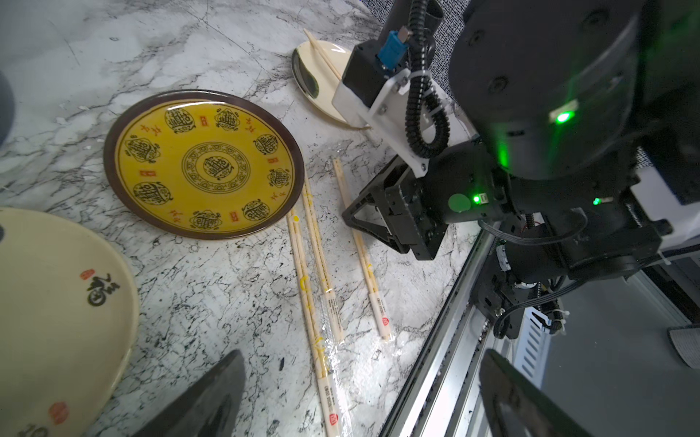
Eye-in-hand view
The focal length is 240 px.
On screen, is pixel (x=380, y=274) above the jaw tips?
Yes.
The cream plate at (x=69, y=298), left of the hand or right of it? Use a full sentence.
To line up with the cream plate at (x=69, y=298), the gripper must shift left.
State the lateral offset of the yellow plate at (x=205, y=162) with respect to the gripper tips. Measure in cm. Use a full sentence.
To be in line with the yellow plate at (x=205, y=162), the fingertips should slide 13.6 cm left.
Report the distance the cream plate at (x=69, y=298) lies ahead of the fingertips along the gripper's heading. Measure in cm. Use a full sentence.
The approach-axis offset between the TCP and the cream plate at (x=69, y=298) is 5.1 cm.
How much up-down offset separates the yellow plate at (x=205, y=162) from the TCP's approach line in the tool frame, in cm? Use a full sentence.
In the gripper's frame, the yellow plate at (x=205, y=162) sits relative to its pointing line, up or down, at 3.4 cm up.
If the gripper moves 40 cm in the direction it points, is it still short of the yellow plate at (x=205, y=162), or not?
No.
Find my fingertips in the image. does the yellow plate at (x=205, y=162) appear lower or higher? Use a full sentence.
In the image, the yellow plate at (x=205, y=162) appears higher than the fingertips.
